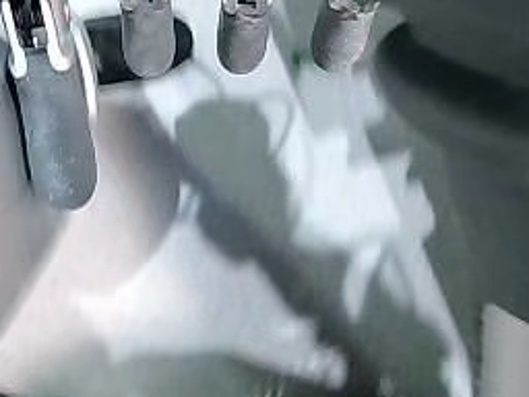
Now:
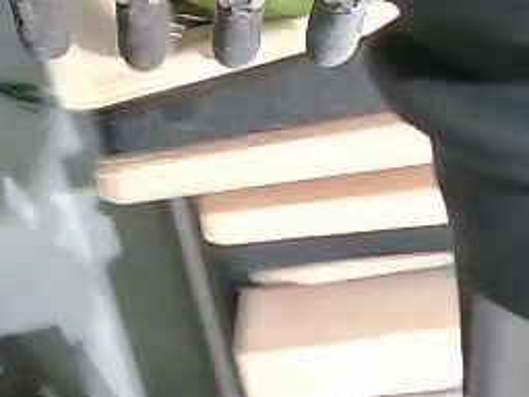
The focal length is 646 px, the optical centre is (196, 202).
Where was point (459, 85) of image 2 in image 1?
on the gripper
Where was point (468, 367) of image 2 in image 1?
on the gripper
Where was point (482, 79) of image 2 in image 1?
on the gripper
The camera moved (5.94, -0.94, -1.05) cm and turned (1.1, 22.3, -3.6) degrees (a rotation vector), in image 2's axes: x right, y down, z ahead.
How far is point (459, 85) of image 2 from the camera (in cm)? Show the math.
Match in image 1: it moves with the camera, so can't triangulate
Depth ≈ 6.4 cm
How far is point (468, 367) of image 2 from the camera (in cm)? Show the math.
Match in image 1: it moves with the camera, so can't triangulate
Depth ≈ 8.7 cm
